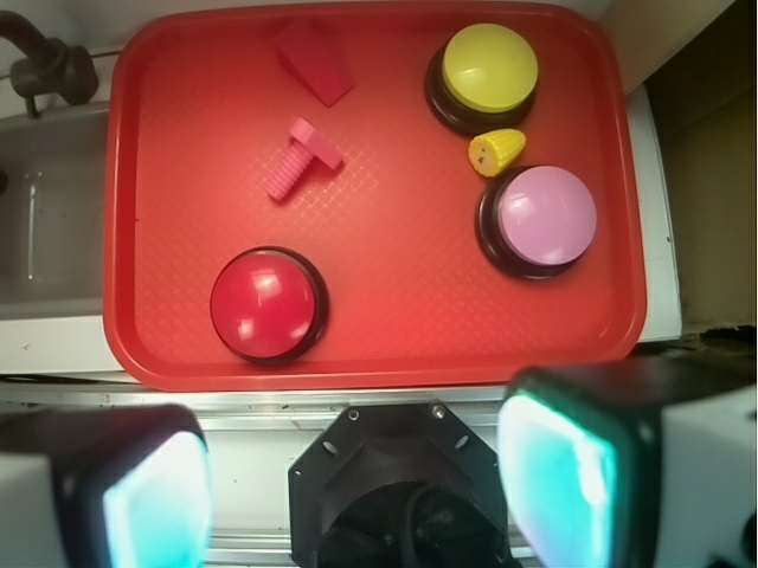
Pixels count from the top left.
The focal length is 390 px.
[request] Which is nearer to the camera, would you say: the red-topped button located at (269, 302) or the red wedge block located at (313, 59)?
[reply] The red-topped button, I think.
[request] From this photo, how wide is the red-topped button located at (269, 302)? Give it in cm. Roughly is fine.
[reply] Somewhere near 8 centimeters.
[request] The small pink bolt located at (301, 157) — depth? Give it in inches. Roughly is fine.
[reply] Estimated at 11 inches.
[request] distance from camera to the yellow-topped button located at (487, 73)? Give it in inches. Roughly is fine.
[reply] Somewhere near 11 inches.
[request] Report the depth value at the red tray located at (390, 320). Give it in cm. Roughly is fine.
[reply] Its depth is about 29 centimeters.
